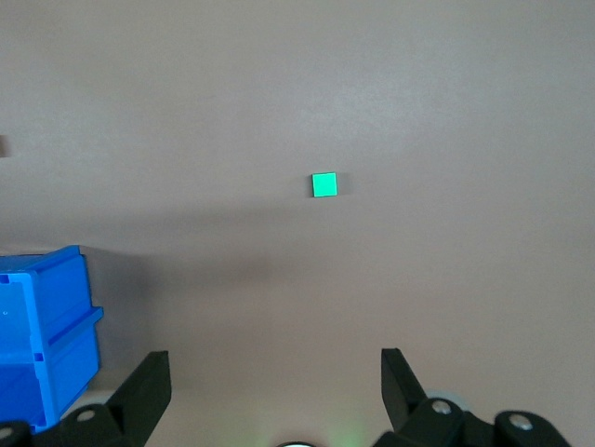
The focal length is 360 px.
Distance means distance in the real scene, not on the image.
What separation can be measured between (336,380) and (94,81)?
2.144 ft

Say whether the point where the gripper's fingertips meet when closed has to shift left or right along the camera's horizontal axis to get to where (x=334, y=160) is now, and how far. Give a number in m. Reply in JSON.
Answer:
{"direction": "right", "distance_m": 0.066}

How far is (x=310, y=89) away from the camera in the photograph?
1.826 feet

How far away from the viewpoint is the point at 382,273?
0.61m

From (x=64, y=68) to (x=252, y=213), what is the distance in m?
0.37

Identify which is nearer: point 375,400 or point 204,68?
point 204,68

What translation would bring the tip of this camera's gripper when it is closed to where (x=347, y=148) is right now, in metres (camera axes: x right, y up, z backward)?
(0.086, 0.182, -0.411)

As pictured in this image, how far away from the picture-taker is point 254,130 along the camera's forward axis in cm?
57.3

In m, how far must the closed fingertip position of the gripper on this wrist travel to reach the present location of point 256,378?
0.56

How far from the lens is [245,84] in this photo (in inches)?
21.98

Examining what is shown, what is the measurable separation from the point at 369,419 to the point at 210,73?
2.205ft

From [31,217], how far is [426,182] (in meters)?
0.67

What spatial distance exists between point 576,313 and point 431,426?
69.4 centimetres

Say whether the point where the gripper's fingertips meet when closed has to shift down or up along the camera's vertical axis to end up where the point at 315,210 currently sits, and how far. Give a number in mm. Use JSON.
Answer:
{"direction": "up", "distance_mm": 83}

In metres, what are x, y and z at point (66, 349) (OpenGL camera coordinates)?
(-0.365, -0.195, -0.558)

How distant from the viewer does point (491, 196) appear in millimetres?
582

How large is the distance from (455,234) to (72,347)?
65.2 centimetres

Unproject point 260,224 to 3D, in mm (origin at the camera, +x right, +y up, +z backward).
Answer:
(-65, 0, -605)

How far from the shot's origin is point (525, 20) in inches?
20.68

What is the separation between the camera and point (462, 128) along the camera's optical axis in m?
0.56

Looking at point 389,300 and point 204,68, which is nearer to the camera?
point 204,68

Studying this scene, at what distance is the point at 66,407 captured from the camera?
1.843 ft

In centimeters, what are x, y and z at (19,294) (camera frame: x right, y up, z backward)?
(-50.3, -12.5, -63.8)

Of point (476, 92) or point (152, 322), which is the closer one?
point (476, 92)

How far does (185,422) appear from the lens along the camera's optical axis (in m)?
0.69
